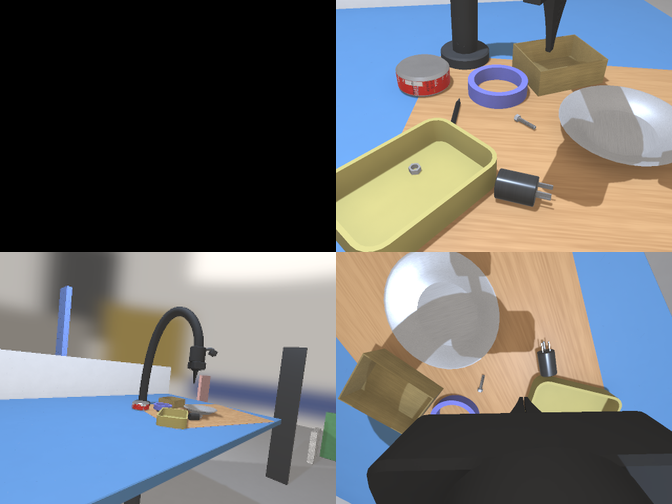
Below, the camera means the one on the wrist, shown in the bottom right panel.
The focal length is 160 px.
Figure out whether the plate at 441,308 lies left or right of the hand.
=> left
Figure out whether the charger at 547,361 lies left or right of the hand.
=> right
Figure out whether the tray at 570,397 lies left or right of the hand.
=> right
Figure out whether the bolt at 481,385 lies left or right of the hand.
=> left
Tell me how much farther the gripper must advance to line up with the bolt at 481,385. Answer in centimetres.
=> 14.9 cm
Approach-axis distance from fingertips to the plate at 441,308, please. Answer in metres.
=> 0.150 m
